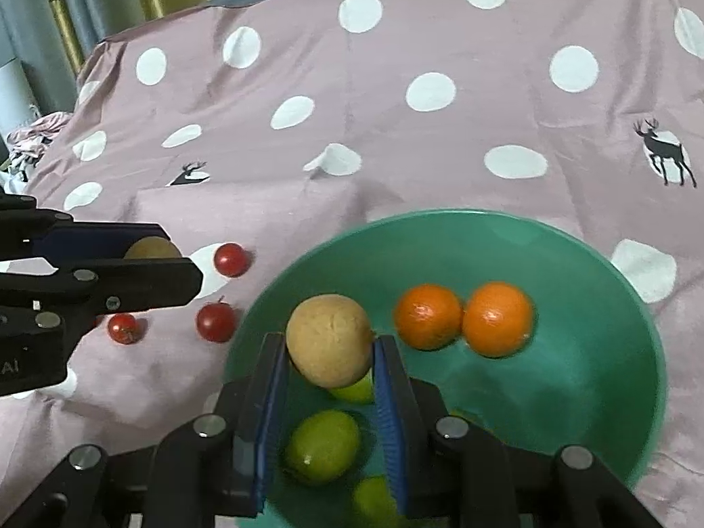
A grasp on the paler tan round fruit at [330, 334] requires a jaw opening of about 24 millimeters.
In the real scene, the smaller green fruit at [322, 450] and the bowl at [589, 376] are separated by 153 millimeters, point to point.
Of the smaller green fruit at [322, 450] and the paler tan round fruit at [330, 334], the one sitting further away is the smaller green fruit.
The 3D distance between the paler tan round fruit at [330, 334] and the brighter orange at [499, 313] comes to 151 millimeters.
